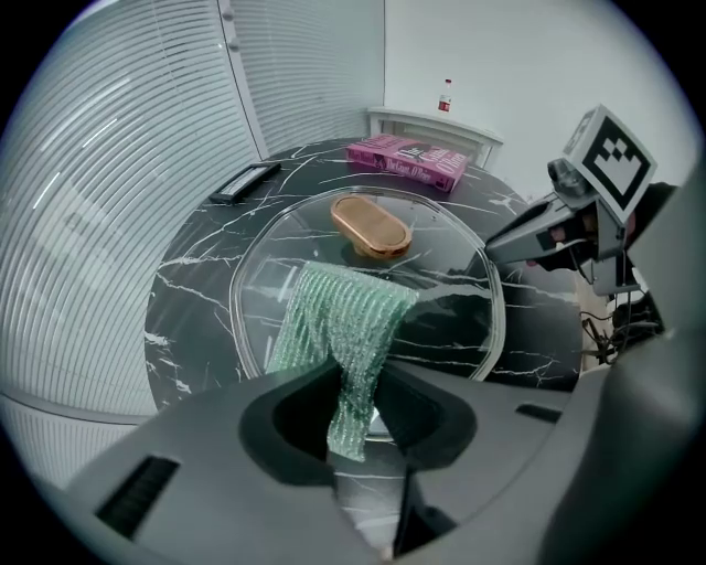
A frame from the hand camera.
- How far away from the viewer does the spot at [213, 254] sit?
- 21.2cm
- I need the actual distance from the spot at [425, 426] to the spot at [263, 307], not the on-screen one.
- 17.2cm
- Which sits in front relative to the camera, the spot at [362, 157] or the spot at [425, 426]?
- The spot at [425, 426]
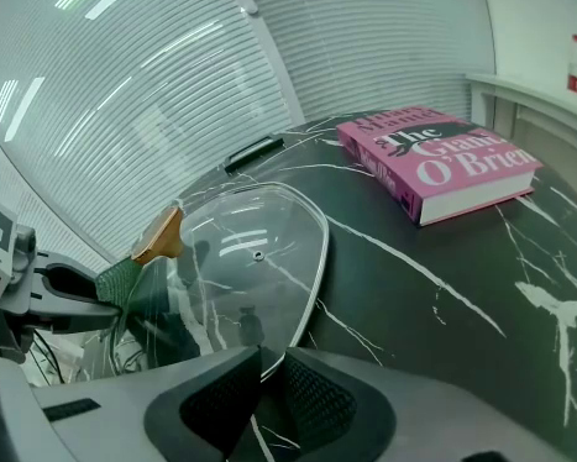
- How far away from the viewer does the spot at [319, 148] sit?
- 32.9cm
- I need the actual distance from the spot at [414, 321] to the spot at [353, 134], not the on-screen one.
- 24.9cm
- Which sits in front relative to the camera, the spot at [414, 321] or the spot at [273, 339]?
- The spot at [414, 321]
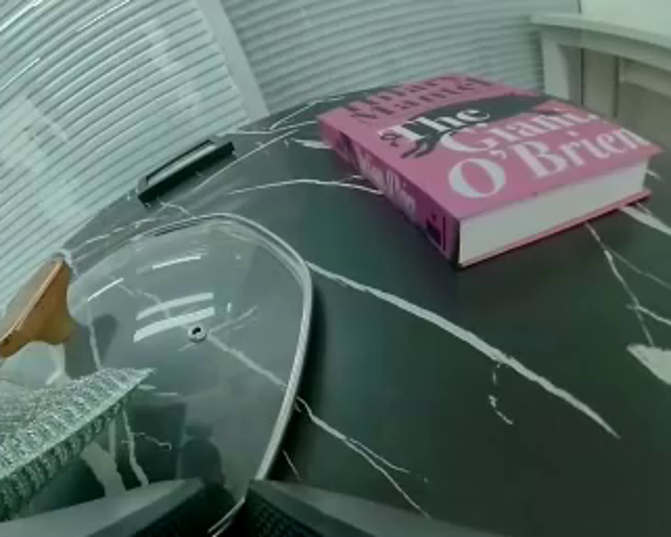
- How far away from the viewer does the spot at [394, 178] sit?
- 20.6cm
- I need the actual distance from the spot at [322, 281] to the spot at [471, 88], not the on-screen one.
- 24.1cm
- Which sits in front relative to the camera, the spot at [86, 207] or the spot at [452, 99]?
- The spot at [452, 99]
